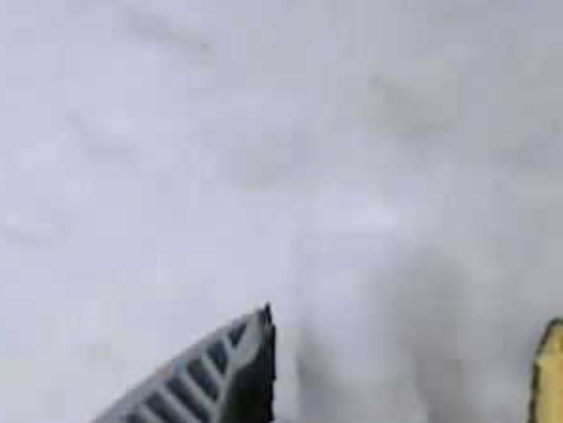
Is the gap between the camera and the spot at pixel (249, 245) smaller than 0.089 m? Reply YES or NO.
NO
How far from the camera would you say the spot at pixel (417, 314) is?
It's roughly 0.143 m from the lens.
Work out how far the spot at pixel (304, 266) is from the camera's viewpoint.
0.148 m, roughly.
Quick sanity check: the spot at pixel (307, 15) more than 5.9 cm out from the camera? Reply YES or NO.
YES
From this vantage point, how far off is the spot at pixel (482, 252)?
Close to 0.138 m.
